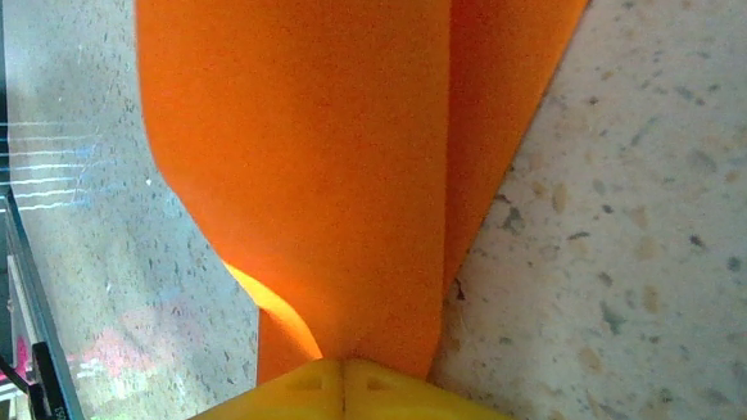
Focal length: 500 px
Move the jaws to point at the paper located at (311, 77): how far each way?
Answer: That's 0.2 inches to the left and 2.1 inches up.
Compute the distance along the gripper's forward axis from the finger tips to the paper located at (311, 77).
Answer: 0.7 inches more.
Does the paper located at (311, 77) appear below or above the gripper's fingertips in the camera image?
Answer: The paper located at (311, 77) appears above the gripper's fingertips in the camera image.
